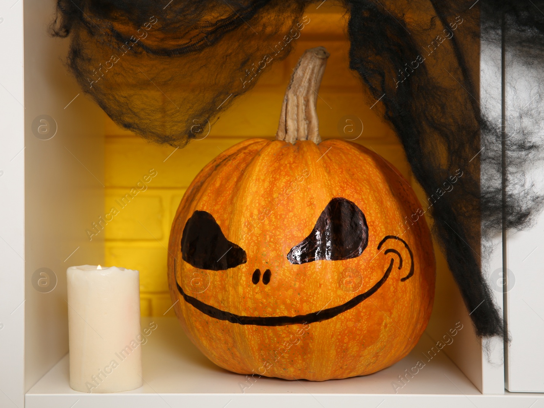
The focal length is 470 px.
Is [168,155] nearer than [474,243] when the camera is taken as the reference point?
No

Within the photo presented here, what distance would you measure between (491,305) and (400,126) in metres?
0.25

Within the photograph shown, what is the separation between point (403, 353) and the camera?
680 millimetres

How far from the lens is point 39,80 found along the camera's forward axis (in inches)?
25.9

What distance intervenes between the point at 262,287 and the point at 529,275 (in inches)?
13.0

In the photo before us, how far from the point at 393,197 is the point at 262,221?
199mm

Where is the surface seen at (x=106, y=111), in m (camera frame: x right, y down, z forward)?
(-0.23, -0.13, 0.66)

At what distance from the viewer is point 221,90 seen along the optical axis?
2.18 ft

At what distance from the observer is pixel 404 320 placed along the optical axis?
2.11 ft

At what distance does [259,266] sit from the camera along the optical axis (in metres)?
0.60

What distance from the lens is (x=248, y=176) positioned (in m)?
0.66

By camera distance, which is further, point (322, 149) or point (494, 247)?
point (322, 149)

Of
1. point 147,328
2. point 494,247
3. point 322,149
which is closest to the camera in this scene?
point 494,247

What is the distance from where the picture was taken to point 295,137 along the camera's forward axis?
0.74 meters

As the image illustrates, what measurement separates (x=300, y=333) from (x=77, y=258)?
0.45m

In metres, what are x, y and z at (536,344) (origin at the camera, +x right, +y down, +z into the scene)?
(0.33, 0.17, 0.58)

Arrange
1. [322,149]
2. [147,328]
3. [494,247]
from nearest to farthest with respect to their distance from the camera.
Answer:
[494,247], [322,149], [147,328]

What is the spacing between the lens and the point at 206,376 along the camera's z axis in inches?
26.7

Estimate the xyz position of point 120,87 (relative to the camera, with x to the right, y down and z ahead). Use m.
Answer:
(-0.21, -0.16, 0.66)

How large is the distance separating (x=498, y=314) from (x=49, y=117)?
26.5 inches

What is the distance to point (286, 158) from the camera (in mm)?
669

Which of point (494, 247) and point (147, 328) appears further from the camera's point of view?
point (147, 328)

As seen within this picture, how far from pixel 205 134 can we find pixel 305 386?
54 centimetres
